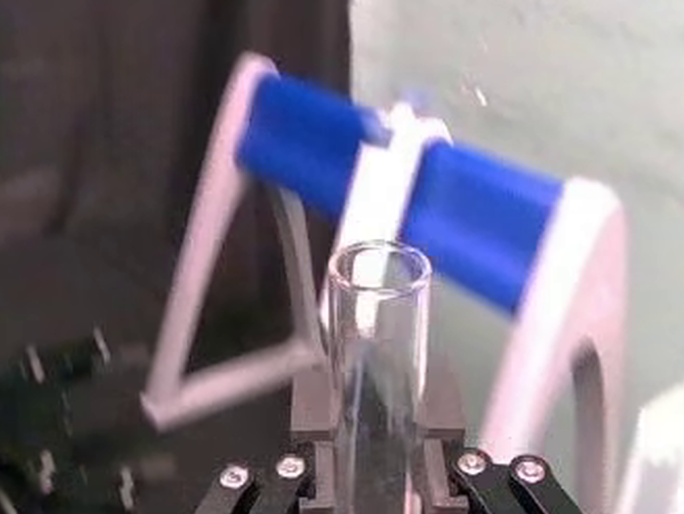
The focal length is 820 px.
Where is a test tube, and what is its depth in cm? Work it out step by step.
Pixel: (387, 429)
Edges: (337, 403), (418, 403)
Span in the image = 418 − 337 = 81 px
Physical span ≈ 1.4 cm
Distance from the camera = focal length × physical span / span in the image = 820 × 1.4 / 81 = 14.2 cm
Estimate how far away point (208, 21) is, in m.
0.920
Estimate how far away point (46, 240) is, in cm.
89.4
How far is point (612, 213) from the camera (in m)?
0.380
